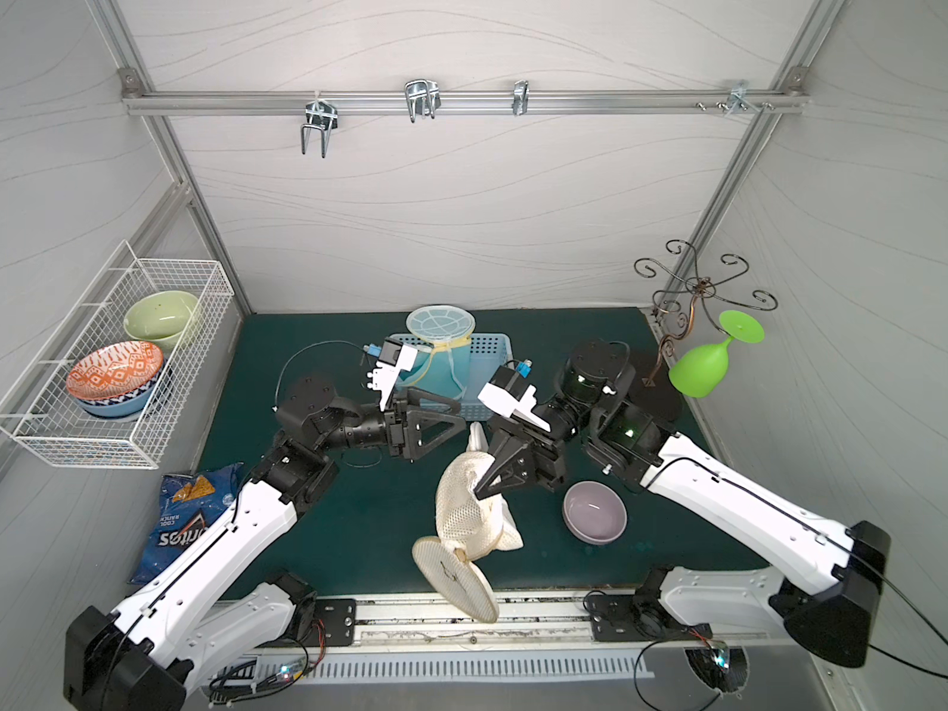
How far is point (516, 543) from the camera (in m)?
0.518
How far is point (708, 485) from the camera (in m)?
0.462
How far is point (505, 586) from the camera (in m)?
0.790
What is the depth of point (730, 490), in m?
0.458
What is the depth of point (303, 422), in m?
0.493
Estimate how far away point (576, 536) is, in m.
0.804
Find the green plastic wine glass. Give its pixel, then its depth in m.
(700, 369), 0.815 m
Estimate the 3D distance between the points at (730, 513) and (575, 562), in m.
0.434
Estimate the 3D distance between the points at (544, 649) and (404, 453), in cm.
47.5
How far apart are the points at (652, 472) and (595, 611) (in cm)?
41.7
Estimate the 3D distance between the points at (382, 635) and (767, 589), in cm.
57.2
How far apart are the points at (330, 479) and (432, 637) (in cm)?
39.7
